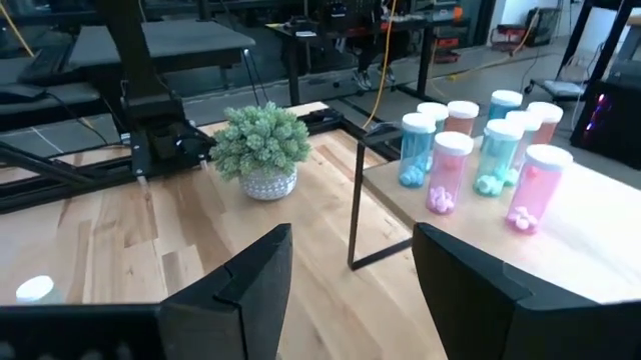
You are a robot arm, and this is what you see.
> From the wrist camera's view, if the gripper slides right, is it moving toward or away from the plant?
away from
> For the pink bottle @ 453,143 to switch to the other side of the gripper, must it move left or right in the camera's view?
left
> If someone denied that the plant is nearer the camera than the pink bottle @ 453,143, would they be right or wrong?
right
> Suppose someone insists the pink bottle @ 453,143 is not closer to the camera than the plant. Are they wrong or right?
wrong
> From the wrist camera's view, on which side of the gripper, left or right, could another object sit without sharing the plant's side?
right
